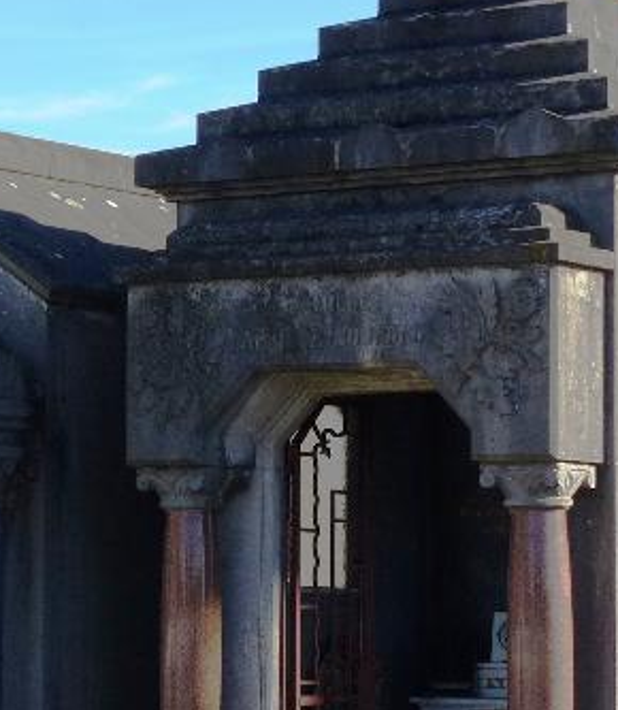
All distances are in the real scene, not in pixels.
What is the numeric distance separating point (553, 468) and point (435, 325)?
0.71 meters

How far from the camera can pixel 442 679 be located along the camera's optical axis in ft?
41.1

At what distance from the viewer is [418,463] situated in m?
12.4

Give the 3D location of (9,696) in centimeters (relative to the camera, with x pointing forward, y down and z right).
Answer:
(1133, 142, -125)

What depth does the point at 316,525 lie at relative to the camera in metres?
11.6

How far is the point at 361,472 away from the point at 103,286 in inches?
53.9

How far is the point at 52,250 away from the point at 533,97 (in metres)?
2.37

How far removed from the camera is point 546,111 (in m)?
10.4

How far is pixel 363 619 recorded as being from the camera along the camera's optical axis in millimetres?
11655

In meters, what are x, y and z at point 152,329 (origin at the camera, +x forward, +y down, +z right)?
(10.94, -0.10, -0.63)

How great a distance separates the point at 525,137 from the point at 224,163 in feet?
4.50

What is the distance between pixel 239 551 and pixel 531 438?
1.60 m

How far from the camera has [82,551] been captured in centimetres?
1151

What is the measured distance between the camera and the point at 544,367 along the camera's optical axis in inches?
393

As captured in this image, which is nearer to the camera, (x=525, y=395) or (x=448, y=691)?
(x=525, y=395)

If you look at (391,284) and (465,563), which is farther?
(465,563)

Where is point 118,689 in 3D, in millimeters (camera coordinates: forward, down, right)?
(11650, 1437, -819)

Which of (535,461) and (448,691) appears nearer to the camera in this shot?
(535,461)

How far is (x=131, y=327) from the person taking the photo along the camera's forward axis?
36.1 feet

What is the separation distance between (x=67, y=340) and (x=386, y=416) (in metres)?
1.51

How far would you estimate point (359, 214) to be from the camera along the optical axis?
10.8 meters
